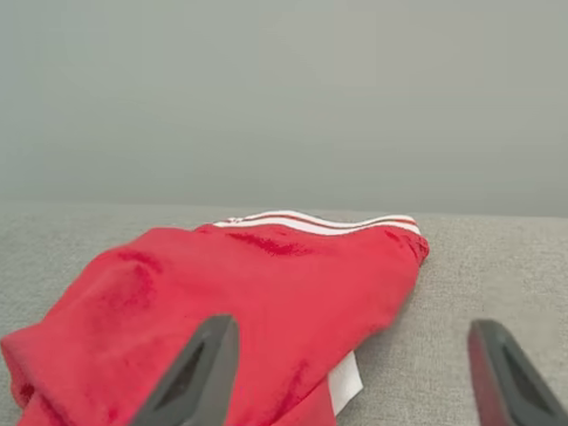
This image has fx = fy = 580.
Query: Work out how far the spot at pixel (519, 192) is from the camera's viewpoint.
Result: Looks like 62.2 cm.
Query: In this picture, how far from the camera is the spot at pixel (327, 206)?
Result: Depth: 70.7 cm.
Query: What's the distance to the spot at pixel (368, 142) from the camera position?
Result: Its depth is about 65.3 cm.
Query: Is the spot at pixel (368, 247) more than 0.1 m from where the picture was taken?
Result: Yes.
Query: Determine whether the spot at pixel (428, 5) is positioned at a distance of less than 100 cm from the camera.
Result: Yes.
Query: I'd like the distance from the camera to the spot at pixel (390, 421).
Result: 25.0 cm, roughly.
